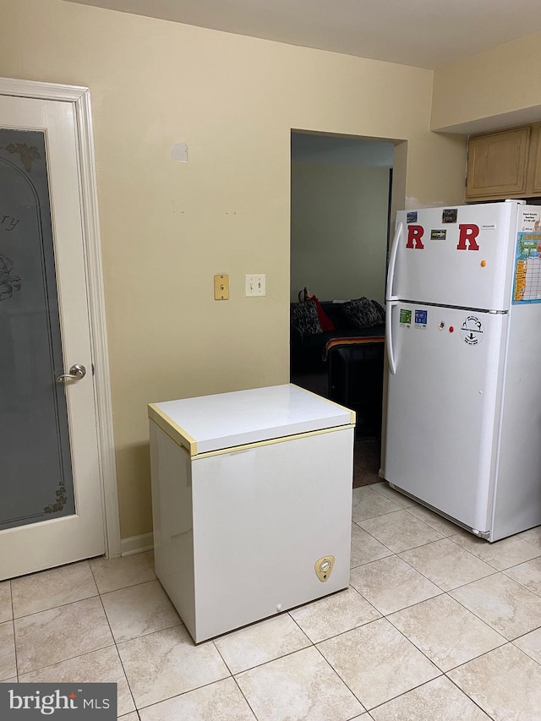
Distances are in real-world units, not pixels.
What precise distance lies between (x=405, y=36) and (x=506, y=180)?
0.98 metres

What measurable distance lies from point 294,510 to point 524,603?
1.06m

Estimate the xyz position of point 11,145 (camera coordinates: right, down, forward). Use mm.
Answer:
(-1030, -853, 2150)

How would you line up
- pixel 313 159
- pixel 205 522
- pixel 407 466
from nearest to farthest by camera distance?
pixel 205 522, pixel 407 466, pixel 313 159

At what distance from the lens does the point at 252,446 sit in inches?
77.8

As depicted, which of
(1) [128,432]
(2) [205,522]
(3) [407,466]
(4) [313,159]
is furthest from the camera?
(4) [313,159]

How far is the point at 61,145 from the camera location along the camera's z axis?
2.21 metres

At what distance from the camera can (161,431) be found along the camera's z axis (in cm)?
215

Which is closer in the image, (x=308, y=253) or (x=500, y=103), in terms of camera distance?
(x=500, y=103)

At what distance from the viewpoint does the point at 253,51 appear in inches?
98.9

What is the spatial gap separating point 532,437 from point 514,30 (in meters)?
1.91

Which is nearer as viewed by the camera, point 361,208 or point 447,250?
point 447,250

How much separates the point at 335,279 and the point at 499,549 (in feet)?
16.2

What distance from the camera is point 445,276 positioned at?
2691mm

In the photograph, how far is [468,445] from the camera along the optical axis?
2682 millimetres

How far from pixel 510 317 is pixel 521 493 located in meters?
0.92

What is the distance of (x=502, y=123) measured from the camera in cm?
288

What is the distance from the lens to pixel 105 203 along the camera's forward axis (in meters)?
2.33

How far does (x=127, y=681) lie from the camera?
1843 mm

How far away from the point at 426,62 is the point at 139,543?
289cm

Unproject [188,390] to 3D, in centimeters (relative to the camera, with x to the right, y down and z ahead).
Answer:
(-41, 15, 268)

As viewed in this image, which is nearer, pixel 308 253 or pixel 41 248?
pixel 41 248

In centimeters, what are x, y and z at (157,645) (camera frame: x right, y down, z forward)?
(-42, 106, 202)
